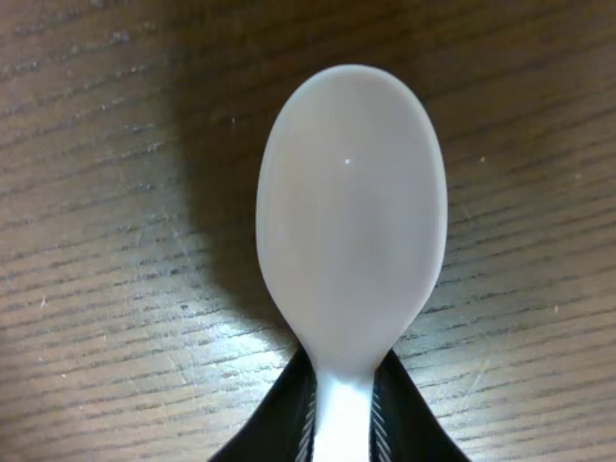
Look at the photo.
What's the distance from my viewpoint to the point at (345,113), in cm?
7.0 cm
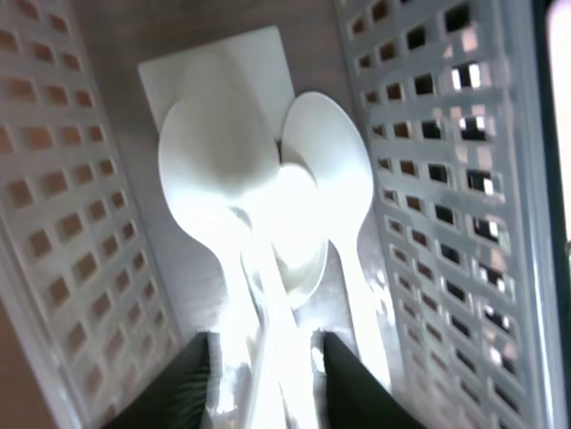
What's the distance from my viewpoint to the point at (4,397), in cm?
17.9 cm
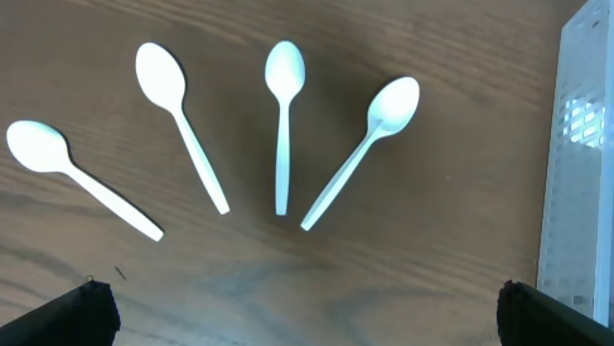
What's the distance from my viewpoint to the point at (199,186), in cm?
35.1 cm
